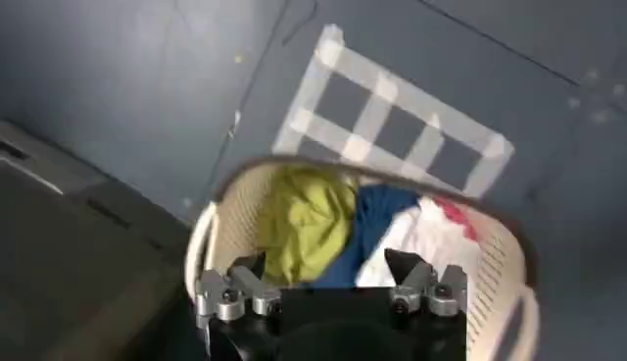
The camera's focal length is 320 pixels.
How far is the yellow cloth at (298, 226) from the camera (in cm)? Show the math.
Real span ≈ 15.2 cm
Endpoints: (259, 217), (347, 239)
Apparent span = √((347 − 259)² + (239 − 217)²) = 91 px
Depth = focal length × real span / apparent span = 320 × 15.2 / 91 = 53.5 cm
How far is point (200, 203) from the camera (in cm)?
63.5
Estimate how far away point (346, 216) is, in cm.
52.4
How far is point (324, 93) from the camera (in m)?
0.568
